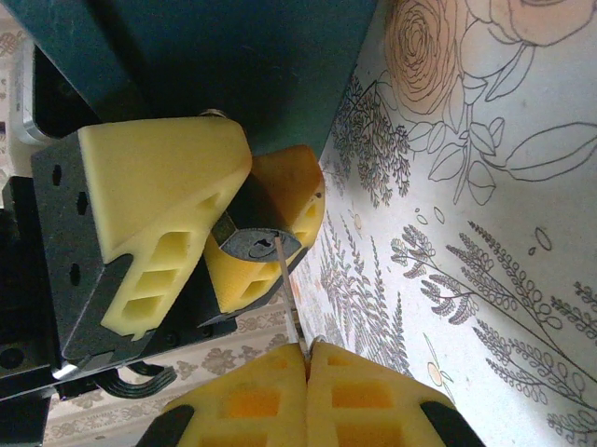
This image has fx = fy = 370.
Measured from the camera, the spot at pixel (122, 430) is 0.727 m away.
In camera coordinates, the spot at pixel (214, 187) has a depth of 0.083 m.
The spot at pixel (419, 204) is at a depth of 0.110 m.
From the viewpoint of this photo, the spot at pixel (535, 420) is 0.078 m away.
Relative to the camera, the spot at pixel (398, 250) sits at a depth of 0.132 m.
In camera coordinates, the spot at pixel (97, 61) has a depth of 0.077 m.
